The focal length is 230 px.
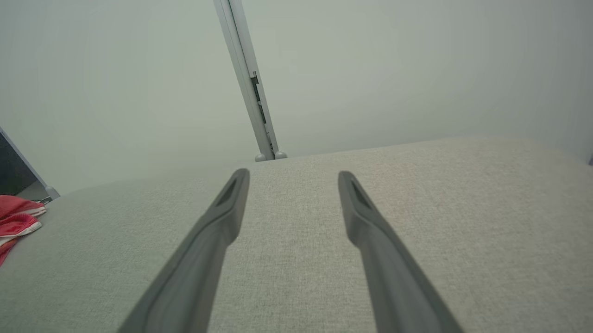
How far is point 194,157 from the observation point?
0.785 metres

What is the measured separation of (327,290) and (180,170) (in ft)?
2.523

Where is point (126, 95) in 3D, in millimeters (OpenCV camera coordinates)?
(-521, -212, 689)

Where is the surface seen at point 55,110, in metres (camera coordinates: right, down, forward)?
(-0.816, -0.182, 0.735)

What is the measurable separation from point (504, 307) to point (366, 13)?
1.932 ft

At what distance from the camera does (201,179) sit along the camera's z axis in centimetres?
43.4

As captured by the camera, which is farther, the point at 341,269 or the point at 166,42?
the point at 166,42

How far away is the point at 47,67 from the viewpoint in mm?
661

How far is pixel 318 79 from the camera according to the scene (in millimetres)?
612

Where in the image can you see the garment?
(15, 217)

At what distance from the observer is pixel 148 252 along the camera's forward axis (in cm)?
27.8

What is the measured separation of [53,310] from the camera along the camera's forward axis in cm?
23.0

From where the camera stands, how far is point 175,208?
1.155 feet

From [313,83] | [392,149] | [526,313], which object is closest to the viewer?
[526,313]

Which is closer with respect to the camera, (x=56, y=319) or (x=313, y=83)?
(x=56, y=319)

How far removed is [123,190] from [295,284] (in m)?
0.450

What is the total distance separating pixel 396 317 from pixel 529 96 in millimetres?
820

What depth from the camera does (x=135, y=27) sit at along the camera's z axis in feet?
1.931
